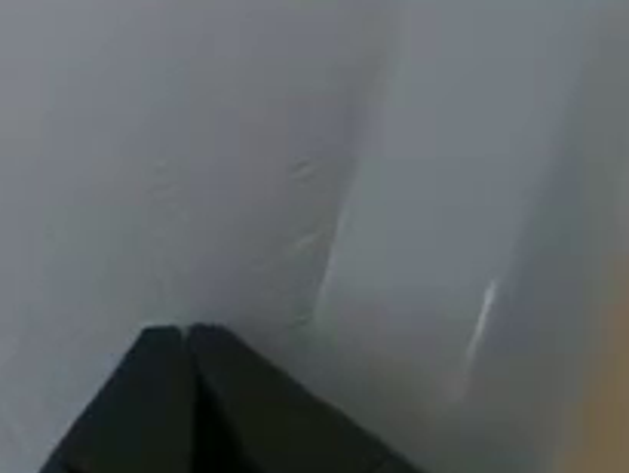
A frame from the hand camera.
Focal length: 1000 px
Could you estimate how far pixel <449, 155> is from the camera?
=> 10.5 centimetres
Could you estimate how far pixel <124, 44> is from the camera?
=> 10.0 centimetres
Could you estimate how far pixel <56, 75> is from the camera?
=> 10.0 centimetres
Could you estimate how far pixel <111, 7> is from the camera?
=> 9.9 centimetres
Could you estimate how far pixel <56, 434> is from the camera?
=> 10.5 centimetres
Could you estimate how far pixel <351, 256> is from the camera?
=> 10.5 centimetres
